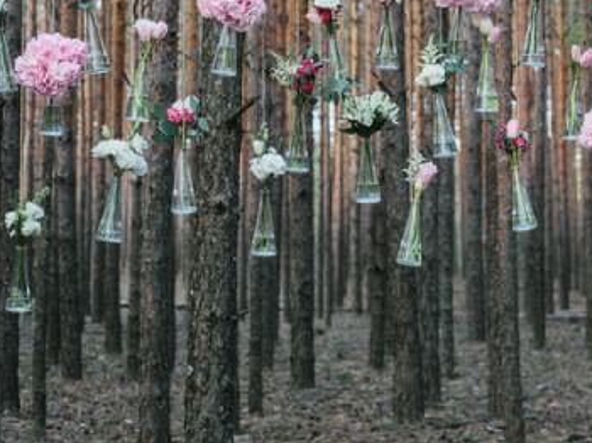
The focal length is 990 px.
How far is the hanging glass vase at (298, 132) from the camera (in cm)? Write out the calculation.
Opposite edges: (299, 99), (299, 173)
Actual size ≈ 35.6 cm
Apparent size = 173 − 99 = 74 px
Distance = focal length × actual size ÷ apparent size = 990 × 35.6 ÷ 74 = 476.3 cm
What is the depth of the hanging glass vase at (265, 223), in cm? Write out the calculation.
Opposite edges: (264, 181), (264, 257)
Actual size ≈ 36.4 cm
Apparent size = 257 − 181 = 76 px
Distance = focal length × actual size ÷ apparent size = 990 × 36.4 ÷ 76 = 474.2 cm
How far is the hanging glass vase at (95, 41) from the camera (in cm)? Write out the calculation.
Opposite edges: (93, 8), (96, 75)
Actual size ≈ 31.7 cm
Apparent size = √((96 − 93)² + (75 − 8)²) = 67 px
Distance = focal length × actual size ÷ apparent size = 990 × 31.7 ÷ 67 = 468.4 cm
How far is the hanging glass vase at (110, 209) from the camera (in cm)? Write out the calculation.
Opposite edges: (120, 175), (107, 243)
Actual size ≈ 31.9 cm
Apparent size = √((120 − 107)² + (243 − 175)²) = 69 px
Distance = focal length × actual size ÷ apparent size = 990 × 31.9 ÷ 69 = 457.7 cm
